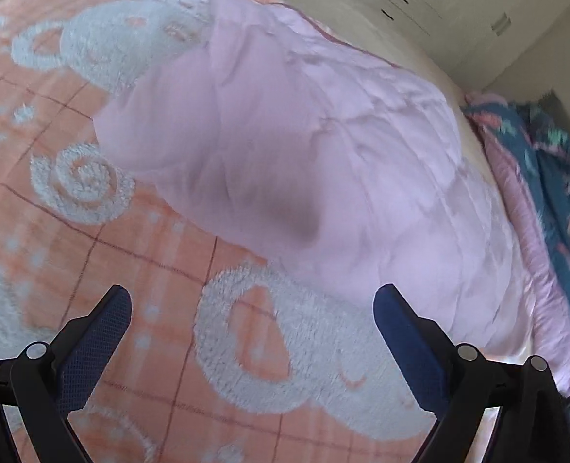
<question>depth from camera for the peach blanket @ x=8, y=238
(Unit: centimetres) Number only.</question>
<answer>11.8</answer>
<question>Camera-to-point at x=187, y=363 range? (Unit: centimetres) Number only.</question>
<answer>16.0</answer>
<question>What's the depth to the point at x=125, y=399? (Unit: centimetres) Number only.</question>
<answer>13.0</answer>
